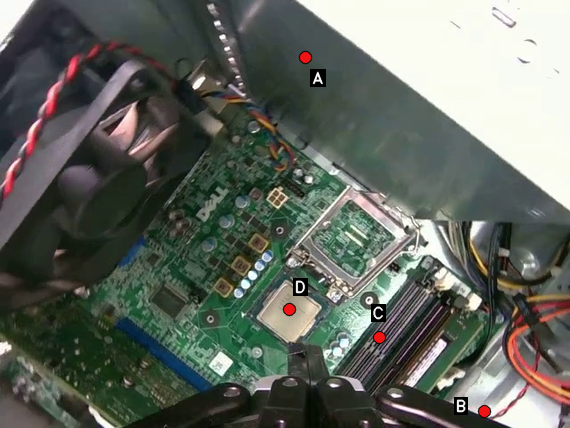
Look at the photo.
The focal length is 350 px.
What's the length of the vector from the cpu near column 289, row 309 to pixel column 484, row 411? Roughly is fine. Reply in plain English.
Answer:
Just about 16 cm.
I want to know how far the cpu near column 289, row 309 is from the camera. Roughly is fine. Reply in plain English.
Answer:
It's 23 cm away.
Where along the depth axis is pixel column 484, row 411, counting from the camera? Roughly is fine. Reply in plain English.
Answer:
Roughly 25 cm from the viewpoint.
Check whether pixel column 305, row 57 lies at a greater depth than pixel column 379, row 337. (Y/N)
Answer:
N
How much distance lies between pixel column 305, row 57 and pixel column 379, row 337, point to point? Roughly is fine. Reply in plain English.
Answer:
It comes to 18 cm.
